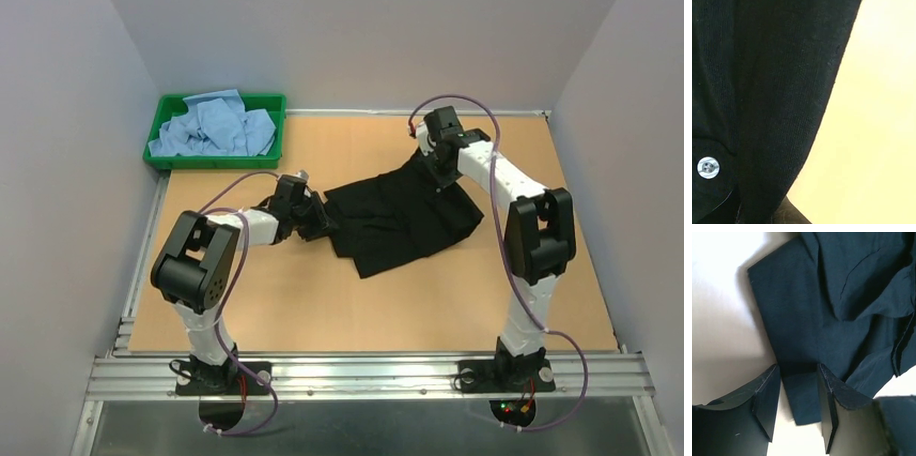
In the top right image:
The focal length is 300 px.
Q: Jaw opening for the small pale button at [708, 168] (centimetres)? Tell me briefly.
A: Maybe 1.4 centimeters.
